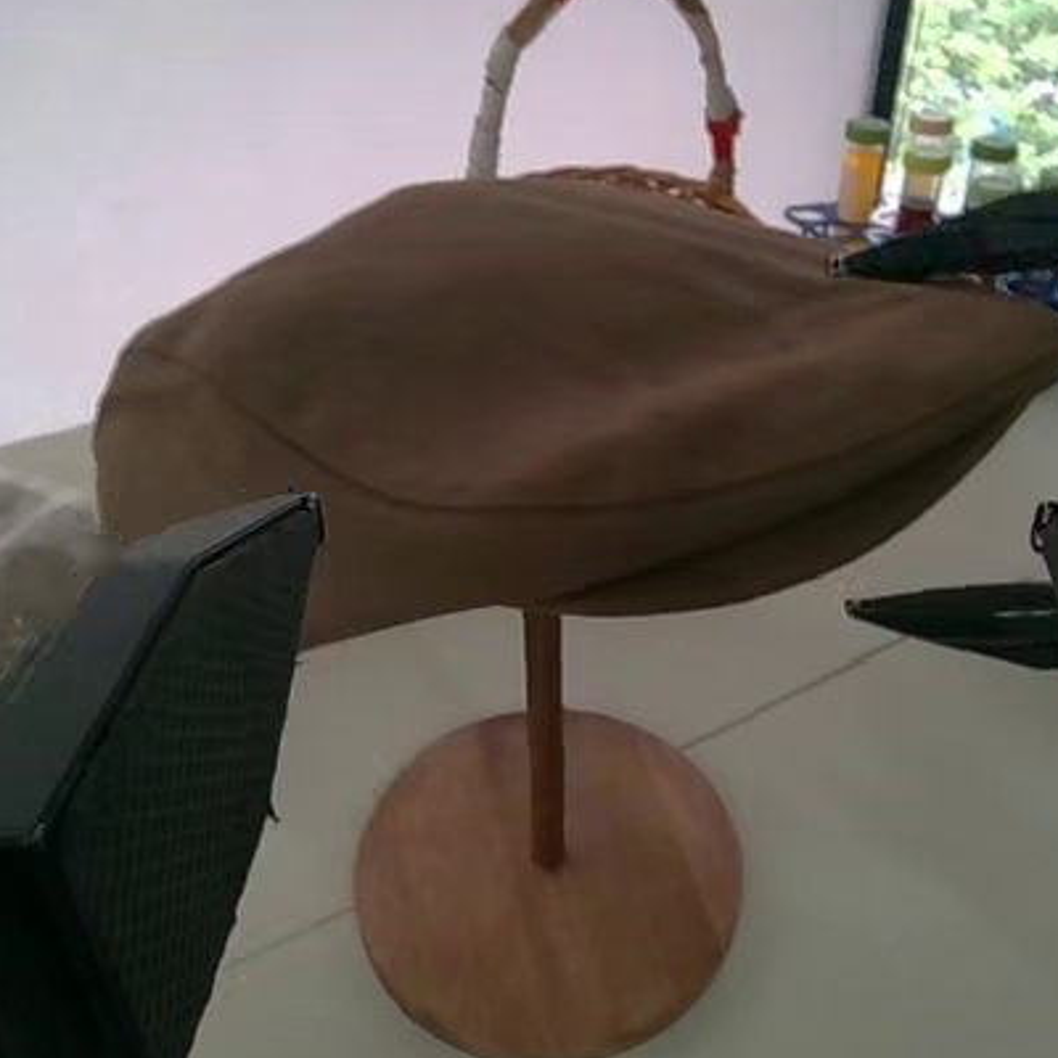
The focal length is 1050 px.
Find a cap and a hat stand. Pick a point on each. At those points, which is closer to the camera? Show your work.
Cap: at (559, 398), depth ≈ 20.4 cm
Hat stand: at (548, 876), depth ≈ 36.7 cm
Compare the depths: 20.4 < 36.7
Closer: cap
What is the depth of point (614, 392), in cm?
20.2
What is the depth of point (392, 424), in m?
0.206
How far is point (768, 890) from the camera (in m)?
0.384
